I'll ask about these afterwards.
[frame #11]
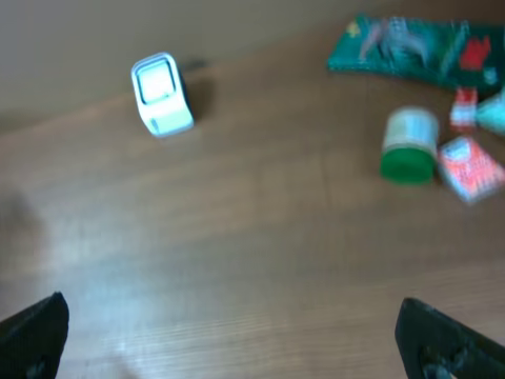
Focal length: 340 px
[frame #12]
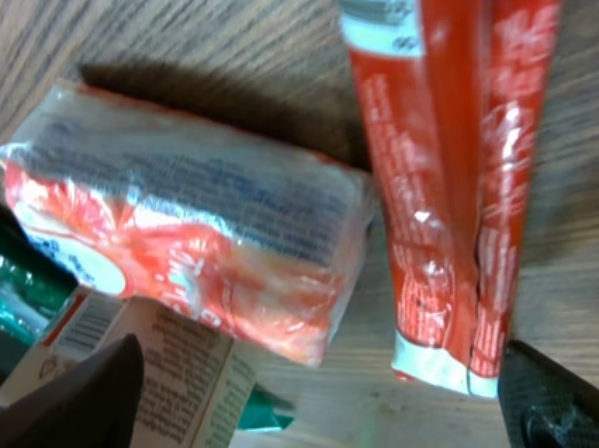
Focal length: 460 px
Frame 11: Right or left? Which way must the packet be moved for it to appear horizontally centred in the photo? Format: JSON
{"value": "left"}
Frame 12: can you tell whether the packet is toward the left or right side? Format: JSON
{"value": "left"}
